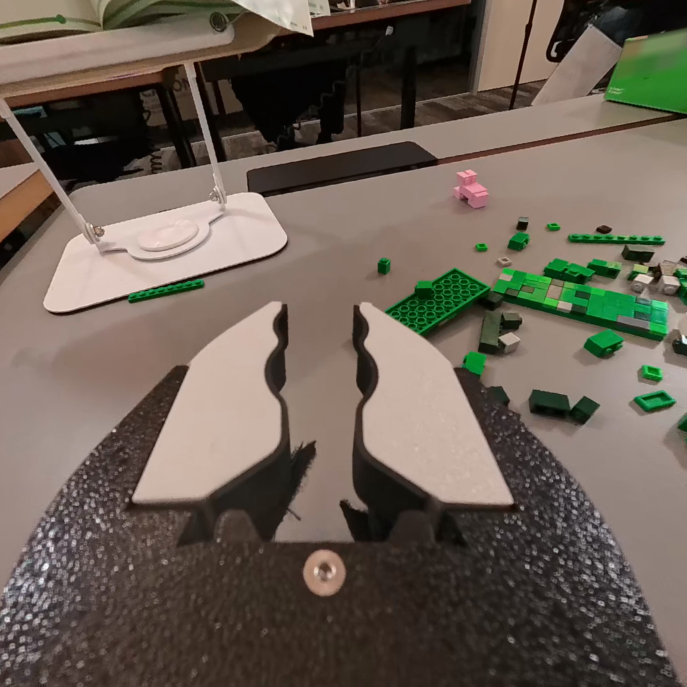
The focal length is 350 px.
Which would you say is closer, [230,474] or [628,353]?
[230,474]

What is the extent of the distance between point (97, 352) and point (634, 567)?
0.321 m

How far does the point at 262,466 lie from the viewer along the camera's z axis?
68 millimetres

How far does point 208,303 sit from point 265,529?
0.604 feet

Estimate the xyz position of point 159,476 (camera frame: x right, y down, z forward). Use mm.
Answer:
(-36, 25, 65)

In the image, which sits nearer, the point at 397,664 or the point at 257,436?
the point at 397,664

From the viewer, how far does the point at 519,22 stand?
331.1 cm

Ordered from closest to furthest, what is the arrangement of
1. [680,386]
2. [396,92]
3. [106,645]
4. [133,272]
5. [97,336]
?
[106,645], [680,386], [97,336], [133,272], [396,92]

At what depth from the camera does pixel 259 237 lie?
1.126 feet

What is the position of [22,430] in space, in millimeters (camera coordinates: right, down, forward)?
(-198, 53, 201)

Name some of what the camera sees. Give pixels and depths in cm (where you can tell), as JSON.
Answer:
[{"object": "green set box", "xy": [677, 74]}, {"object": "thin green bar", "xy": [166, 290], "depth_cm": 28.9}, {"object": "book stand", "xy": [158, 251], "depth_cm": 32.9}, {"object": "single small green brick", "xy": [383, 265], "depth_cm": 28.4}, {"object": "green studded plate", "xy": [440, 298], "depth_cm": 24.8}, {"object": "grey table", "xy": [19, 388], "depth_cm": 22.4}]

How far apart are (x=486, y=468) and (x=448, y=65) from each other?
465.0cm

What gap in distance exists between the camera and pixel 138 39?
22.8 cm

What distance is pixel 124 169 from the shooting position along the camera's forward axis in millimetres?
1879

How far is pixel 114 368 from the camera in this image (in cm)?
23.3

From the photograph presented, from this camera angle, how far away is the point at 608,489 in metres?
0.164

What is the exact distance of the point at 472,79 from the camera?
3.525 metres

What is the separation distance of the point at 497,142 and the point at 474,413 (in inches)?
20.96
